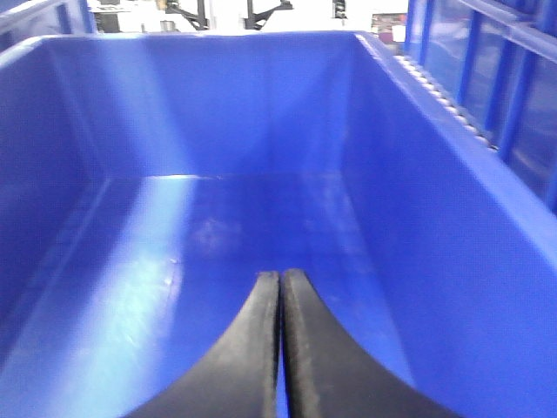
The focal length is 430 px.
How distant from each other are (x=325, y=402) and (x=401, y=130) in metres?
0.276

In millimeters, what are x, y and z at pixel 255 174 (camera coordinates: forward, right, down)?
(535, -28, -26)

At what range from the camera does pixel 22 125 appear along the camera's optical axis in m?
0.388

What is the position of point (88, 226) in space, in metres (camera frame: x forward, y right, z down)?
(0.451, -0.198, 0.033)

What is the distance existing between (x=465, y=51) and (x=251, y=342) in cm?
69.0

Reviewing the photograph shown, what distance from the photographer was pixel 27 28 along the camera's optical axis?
602 mm

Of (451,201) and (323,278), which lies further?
(323,278)

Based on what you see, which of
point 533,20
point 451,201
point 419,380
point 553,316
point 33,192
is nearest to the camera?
point 553,316

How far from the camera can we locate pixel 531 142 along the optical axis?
465mm

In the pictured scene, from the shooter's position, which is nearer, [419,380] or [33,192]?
[419,380]

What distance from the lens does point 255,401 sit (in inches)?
2.39

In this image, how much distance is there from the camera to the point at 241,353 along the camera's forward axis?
76 millimetres

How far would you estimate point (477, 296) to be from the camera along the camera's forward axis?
0.209 metres

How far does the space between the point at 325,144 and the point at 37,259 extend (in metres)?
0.324

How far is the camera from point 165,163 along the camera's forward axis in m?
0.524

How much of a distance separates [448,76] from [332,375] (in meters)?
0.761

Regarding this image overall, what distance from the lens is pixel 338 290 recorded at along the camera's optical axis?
14.48 inches

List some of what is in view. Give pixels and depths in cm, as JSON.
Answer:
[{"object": "empty blue bin", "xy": [218, 131], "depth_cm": 50.2}]
